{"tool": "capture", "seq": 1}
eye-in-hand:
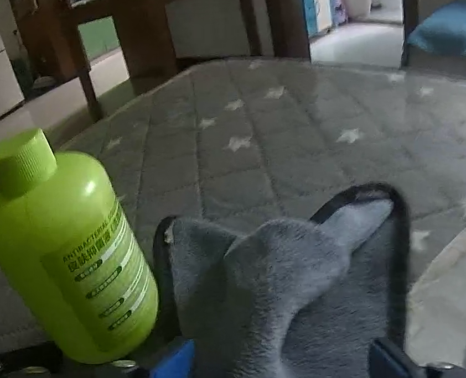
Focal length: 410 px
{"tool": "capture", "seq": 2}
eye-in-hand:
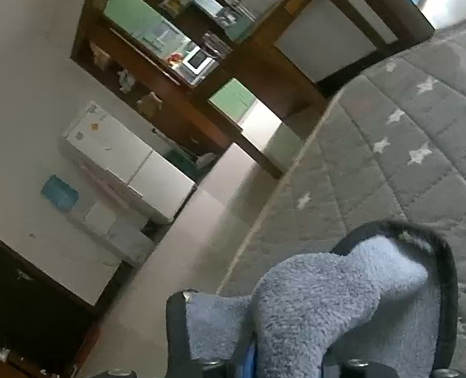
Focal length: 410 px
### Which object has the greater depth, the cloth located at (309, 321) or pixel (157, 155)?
Pixel (157, 155)

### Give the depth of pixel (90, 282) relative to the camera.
4.029 metres

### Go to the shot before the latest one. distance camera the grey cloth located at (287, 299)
0.154 metres

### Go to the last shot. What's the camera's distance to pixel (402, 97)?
0.423 metres

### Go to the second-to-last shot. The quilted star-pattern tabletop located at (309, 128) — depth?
0.366 metres

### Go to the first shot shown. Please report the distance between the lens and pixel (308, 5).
2.714 metres

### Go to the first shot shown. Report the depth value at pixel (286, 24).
2.175 metres

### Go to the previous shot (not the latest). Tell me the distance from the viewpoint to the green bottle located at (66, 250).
0.154 metres

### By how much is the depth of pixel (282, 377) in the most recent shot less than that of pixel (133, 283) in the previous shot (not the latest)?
0.086 metres

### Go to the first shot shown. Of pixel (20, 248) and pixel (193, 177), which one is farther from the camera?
Pixel (193, 177)

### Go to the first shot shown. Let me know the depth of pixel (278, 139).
0.363 metres

